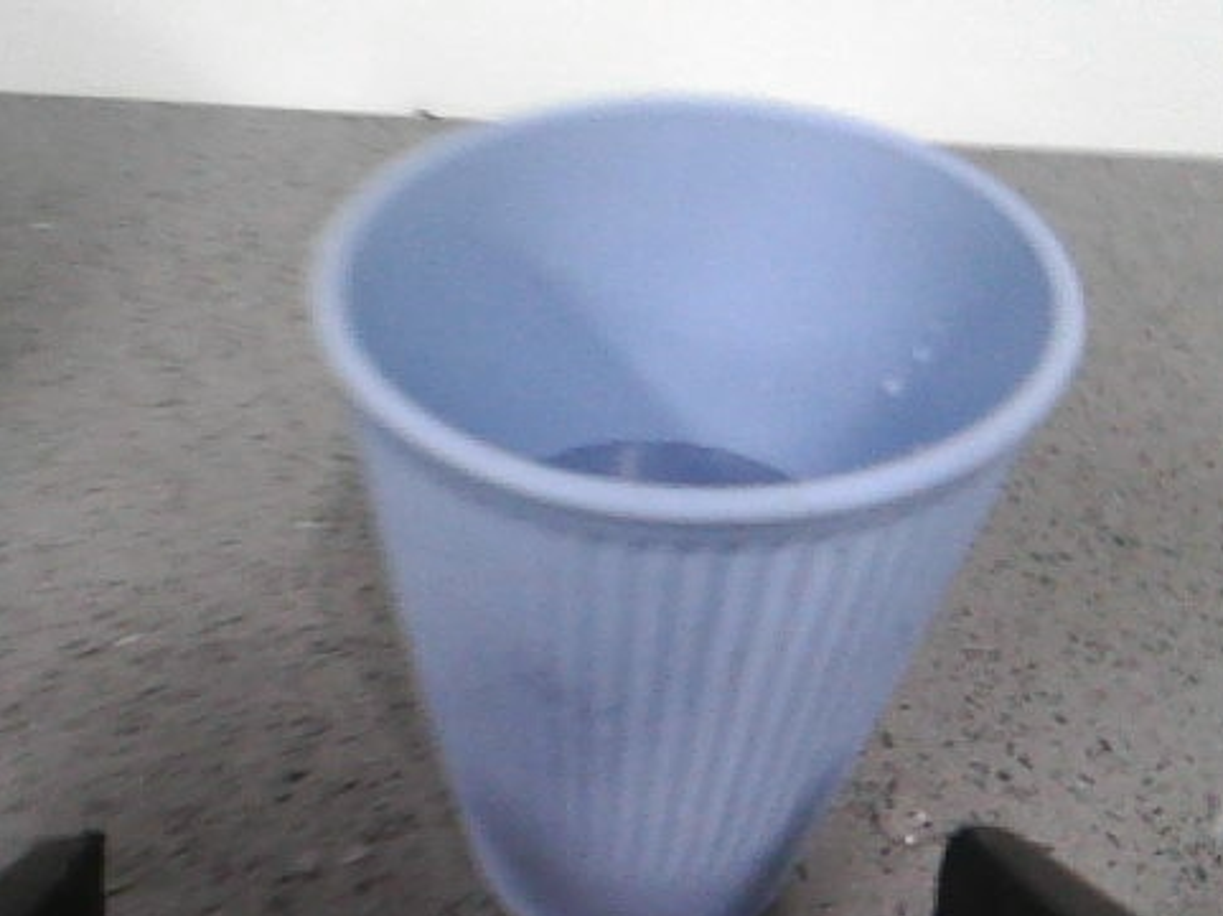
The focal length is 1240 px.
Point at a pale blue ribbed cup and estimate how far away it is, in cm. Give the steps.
Location: (697, 370)
Edge pixels: (442, 759), (809, 110)
Span in the image = √((809 - 442)² + (759 - 110)²) = 746 px
True span ≈ 10.1 cm
Depth = focal length · true span / span in the image = 1240 · 10.1 / 746 = 16.8 cm
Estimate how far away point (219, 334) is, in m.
0.32
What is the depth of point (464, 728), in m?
0.16
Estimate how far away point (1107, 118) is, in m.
0.37
